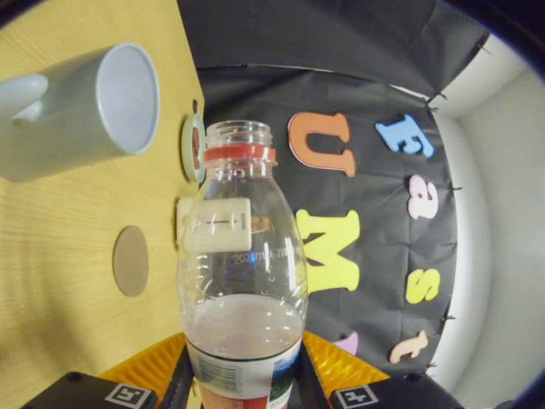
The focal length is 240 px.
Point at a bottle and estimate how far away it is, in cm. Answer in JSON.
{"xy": [241, 261], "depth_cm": 9.1}
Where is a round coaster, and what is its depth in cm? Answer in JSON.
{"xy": [130, 252], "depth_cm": 26.9}
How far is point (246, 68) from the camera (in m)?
0.824
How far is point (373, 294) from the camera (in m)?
0.922
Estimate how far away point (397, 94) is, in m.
0.919
